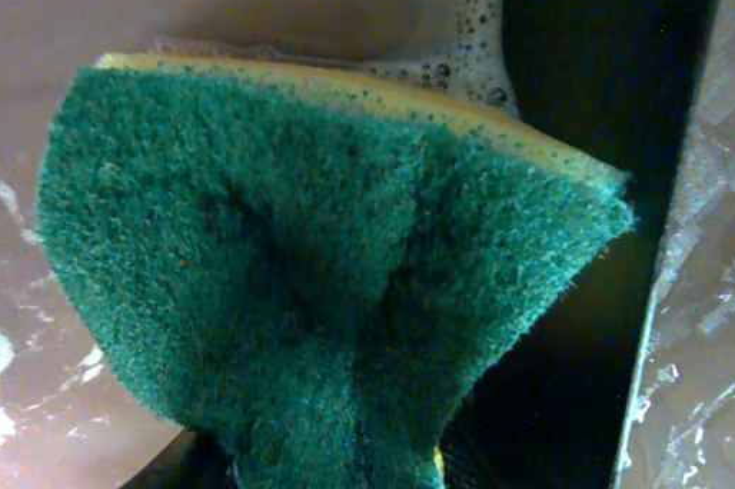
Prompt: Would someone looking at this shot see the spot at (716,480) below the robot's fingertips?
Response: yes

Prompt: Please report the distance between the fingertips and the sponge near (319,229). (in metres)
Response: 0.049

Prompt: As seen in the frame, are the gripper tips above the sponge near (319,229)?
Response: no

